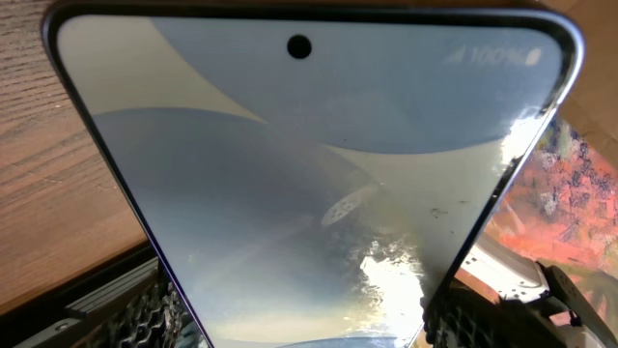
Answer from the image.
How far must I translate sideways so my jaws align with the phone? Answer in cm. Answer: 0.2 to the right
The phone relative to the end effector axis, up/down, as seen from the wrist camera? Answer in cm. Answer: 5.3 up
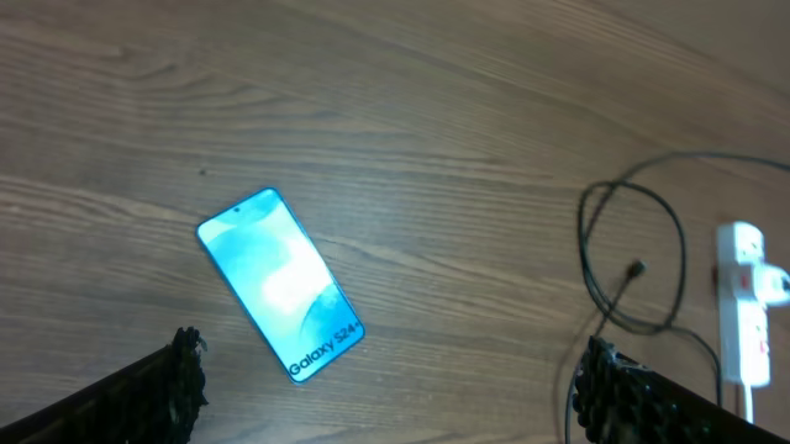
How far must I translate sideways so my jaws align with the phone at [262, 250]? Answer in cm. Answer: 11.3 to the left
